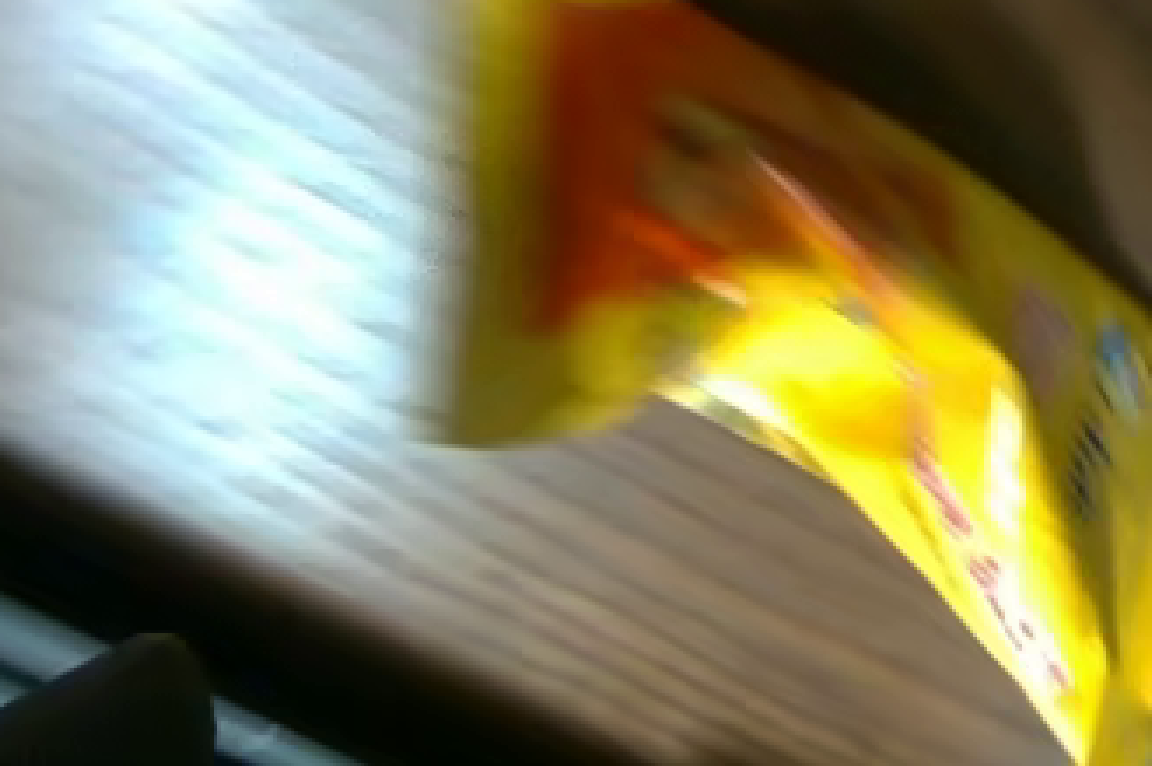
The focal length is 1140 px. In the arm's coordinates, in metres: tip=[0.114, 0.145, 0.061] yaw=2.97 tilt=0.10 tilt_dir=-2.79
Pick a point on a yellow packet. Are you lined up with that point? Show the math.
Yellow packet: at (751, 260)
Going straight down, the gripper lands at: (698, 399)
Gap right in the picture ≈ 0.004 m
Gap up in the picture ≈ 0.028 m
Picture right, in the arm's axes = (cos(yaw), sin(yaw)) = (cos(2.97), sin(2.97)) = (-0.985, 0.171)
Picture up, in the arm's axes = (-sin(yaw), cos(yaw)) = (-0.171, -0.985)
Move = gap right · picture right + gap up · picture up = 0.004 · (-0.985, 0.171) + 0.028 · (-0.171, -0.985) = (-0.009, -0.027) m
Goal = tip + move = (0.114, 0.145) + (-0.009, -0.027) = (0.105, 0.118) m
Distance to move = √((-0.009)² + (-0.027)²) = 0.028 m
Lined up (within 0.02 m)? 0.028 ≥ 0.02, so no
